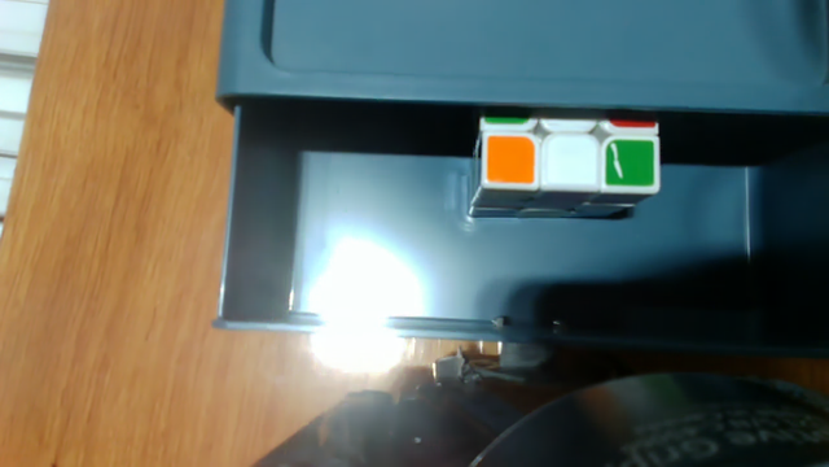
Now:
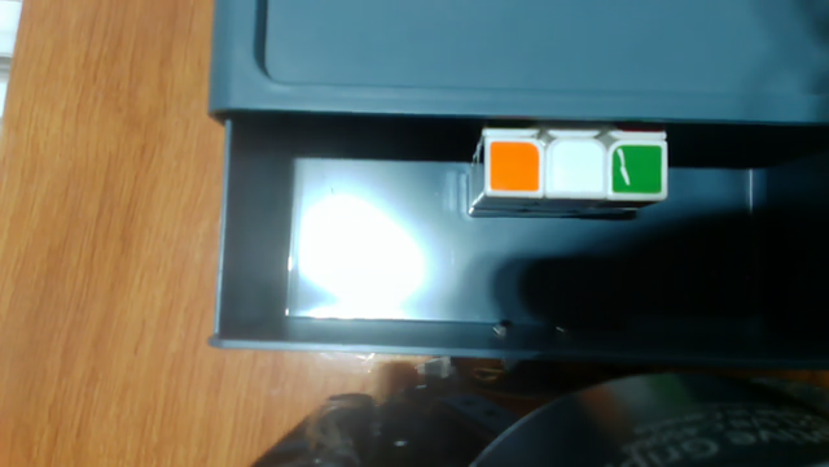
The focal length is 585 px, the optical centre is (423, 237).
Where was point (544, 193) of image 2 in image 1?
[539, 186]
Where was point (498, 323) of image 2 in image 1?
[496, 317]
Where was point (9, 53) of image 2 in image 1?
[34, 53]
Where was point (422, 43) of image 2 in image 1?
[421, 34]
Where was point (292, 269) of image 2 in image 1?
[298, 260]
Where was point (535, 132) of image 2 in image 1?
[531, 127]
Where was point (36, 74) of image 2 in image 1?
[60, 73]
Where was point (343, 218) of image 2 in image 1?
[349, 211]
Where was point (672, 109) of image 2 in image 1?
[663, 97]
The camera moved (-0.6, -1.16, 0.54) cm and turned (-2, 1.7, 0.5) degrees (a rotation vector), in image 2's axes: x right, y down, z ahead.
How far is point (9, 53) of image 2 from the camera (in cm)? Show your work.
Same point in image 1: (34, 53)
Lens distortion: small
Without the rotation = (34, 53) rotated by (2, -1.7, -0.5) degrees = (2, 30)
Disparity in y = 30 − 53 = -23 px
Pixels from centre = 30 − 237 = -207 px
Depth = (focal length × move down − pixels from centre × move ahead) ÷ disparity = (585 × (-1.16) − (-207) × 0.54) ÷ (-23) = (-678.6 − (-111.78)) ÷ (-23) = -566.82 ÷ (-23) = 24.6 cm
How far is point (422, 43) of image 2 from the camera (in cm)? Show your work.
Same point in image 1: (421, 34)
Lens distortion: small
Without the rotation = (421, 34) rotated by (2, -1.7, -0.5) degrees = (402, 11)
Disparity in y = 11 − 43 = -32 px
Pixels from centre = 11 − 237 = -226 px
Depth = (focal length × move down − pixels from centre × move ahead) ÷ disparity = (585 × (-1.16) − (-226) × 0.54) ÷ (-32) = (-678.6 − (-122.04)) ÷ (-32) = -556.56 ÷ (-32) = 17.4 cm
